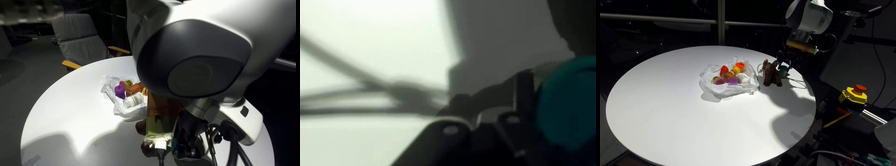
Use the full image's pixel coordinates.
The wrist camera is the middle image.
Quick one: depth of the tub at [585, 100]?
A: 15.7 cm
B: 31.5 cm
A
Where along the depth axis is point [345, 56], counting from the camera?
A: 37.9 cm
B: 22.6 cm
B
How much distance separates the camera from point [465, 30]?
A: 13.5 cm
B: 8.3 cm
C: 35.3 cm
D: 21.8 cm
D
How far back from the lens is point [303, 82]?
A: 36.8 cm
B: 23.2 cm
B
More than 30 cm between the camera and point [311, 45]?
A: No
B: Yes
A
